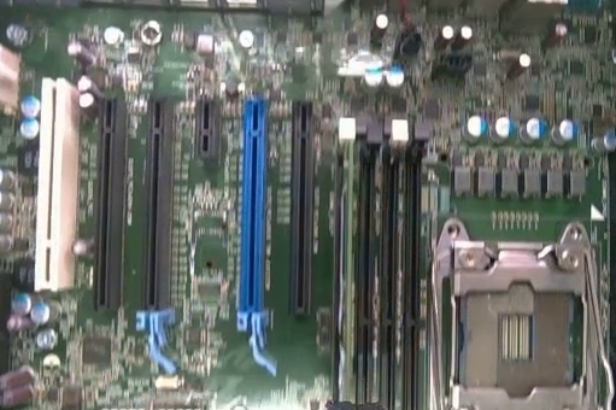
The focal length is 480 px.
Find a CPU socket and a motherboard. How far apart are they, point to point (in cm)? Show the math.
CPU socket: pixel (517, 312), depth ≈ 20.8 cm
Motherboard: pixel (263, 220), depth ≈ 20.5 cm
Offset across the image ≈ 11.8 cm
Depth offset = 20.8 - 20.5 = 0.3 cm
Total distance = √(offset across the image² + depth offset²) = √(11.8² + 0.3²) = 11.8 cm
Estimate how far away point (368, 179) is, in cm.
20.8
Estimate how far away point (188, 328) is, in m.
0.20
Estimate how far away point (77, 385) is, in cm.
20.2
